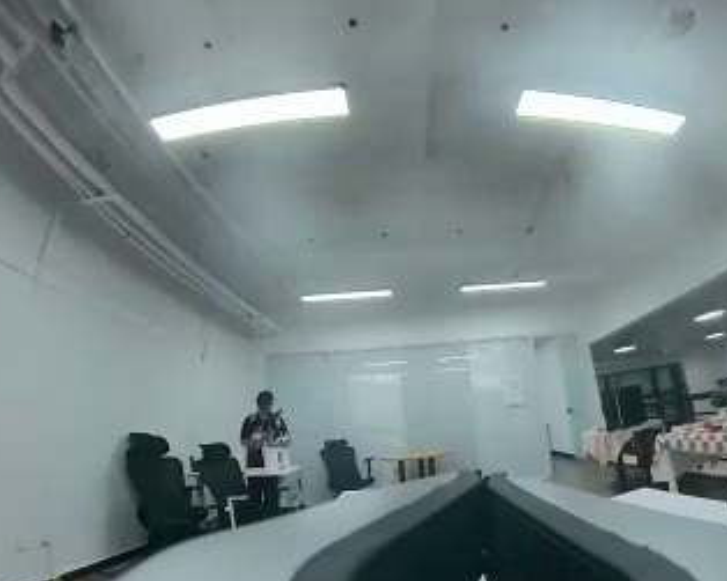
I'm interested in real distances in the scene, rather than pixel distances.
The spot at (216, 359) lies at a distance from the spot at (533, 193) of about 192.8 in.
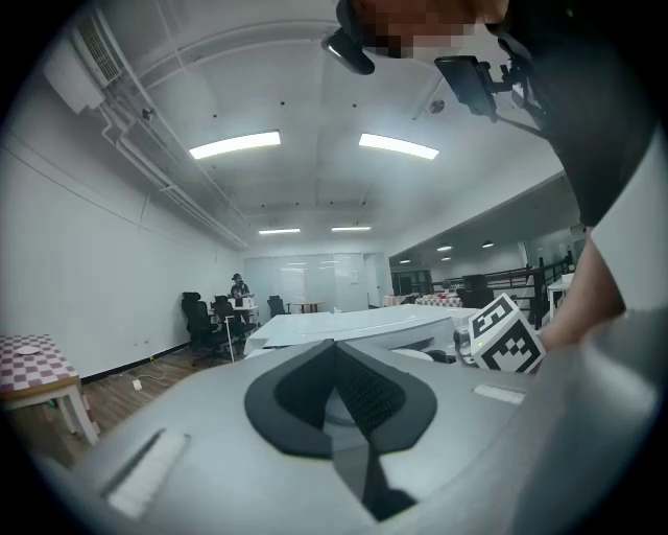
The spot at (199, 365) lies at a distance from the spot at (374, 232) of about 266.5 in.
